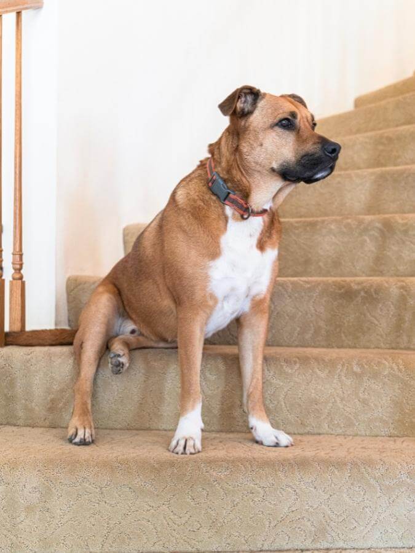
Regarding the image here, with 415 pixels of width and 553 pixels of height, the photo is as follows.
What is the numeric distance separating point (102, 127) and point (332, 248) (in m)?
1.01

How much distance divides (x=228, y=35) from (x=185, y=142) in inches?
24.2

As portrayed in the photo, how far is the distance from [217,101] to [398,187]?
1.11 meters

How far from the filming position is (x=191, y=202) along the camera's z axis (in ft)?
5.69

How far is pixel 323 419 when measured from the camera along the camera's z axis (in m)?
1.72

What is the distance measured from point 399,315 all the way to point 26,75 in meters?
1.48

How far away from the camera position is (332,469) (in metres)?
1.42

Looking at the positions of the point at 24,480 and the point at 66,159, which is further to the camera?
the point at 66,159

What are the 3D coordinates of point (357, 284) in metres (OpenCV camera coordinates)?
(0.45, 0.02, 1.99)

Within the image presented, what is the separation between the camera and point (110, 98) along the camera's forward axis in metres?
2.62

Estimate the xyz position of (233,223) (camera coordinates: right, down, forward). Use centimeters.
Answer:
(7, -13, 168)

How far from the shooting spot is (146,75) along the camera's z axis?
9.16ft

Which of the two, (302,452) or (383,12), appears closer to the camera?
(302,452)

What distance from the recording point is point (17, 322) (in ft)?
6.81

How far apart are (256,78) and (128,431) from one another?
223 centimetres

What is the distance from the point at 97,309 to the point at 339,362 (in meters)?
0.69

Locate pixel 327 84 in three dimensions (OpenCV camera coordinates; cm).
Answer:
(74, -118, 408)

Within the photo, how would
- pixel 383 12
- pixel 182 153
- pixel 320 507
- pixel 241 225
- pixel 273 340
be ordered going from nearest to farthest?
pixel 320 507, pixel 241 225, pixel 273 340, pixel 182 153, pixel 383 12

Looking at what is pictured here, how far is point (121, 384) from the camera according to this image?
1790 mm

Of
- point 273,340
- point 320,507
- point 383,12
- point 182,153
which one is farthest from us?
point 383,12

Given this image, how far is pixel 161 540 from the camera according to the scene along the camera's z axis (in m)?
1.40

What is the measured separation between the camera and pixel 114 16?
2594 millimetres

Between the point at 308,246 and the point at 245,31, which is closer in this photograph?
the point at 308,246
